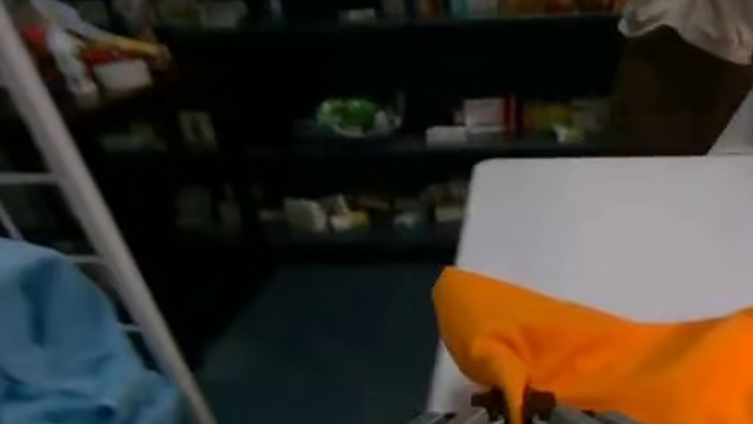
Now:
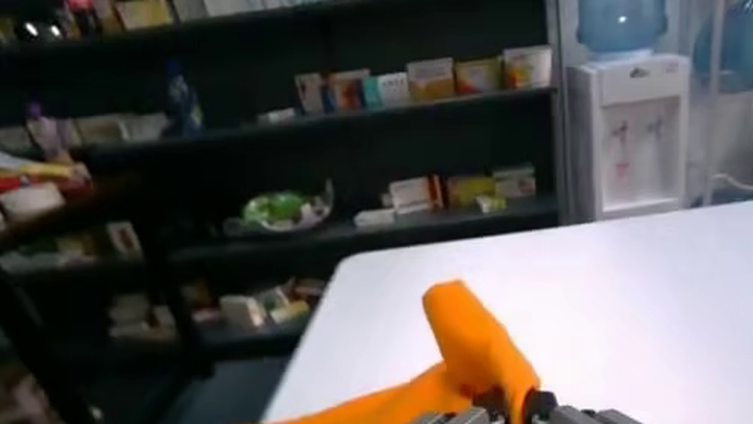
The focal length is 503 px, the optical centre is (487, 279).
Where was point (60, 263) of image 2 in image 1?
[133, 146]
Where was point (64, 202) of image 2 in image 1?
[153, 82]
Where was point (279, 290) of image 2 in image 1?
[341, 198]
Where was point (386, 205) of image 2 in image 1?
[458, 122]
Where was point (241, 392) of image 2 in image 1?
[301, 293]
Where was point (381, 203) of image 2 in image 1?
[453, 120]
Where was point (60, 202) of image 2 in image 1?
[149, 81]
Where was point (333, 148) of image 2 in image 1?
[409, 57]
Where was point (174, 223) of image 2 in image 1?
[243, 118]
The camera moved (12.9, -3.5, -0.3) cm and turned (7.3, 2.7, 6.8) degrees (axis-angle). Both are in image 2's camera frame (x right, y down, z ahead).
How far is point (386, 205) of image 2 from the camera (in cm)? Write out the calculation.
Match in image 1: (458, 122)
Lens distortion: small
Without the rotation = (458, 122) rotated by (-7.3, -2.7, -6.8) degrees = (421, 195)
Disparity in x = 421 - 386 = 35 px
Pixels from centre = 421 - 487 = -66 px
Depth = (focal length * move right - pixels from centre * move ahead) / disparity = (503 * 12.9 - (-66) * (-0.3)) / 35 = (6488.7 - 19.8) / 35 = 6468.9 / 35 = 184.8 cm
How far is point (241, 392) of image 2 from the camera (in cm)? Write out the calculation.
Match in image 1: (301, 293)
Lens distortion: small
Without the rotation = (301, 293) rotated by (-7.3, -2.7, -6.8) degrees = (278, 383)
Disparity in x = 278 - 241 = 37 px
Pixels from centre = 278 - 487 = -209 px
Depth = (focal length * move right - pixels from centre * move ahead) / disparity = (503 * 12.9 - (-209) * (-0.3)) / 37 = (6488.7 - 62.7) / 37 = 6426 / 37 = 173.7 cm
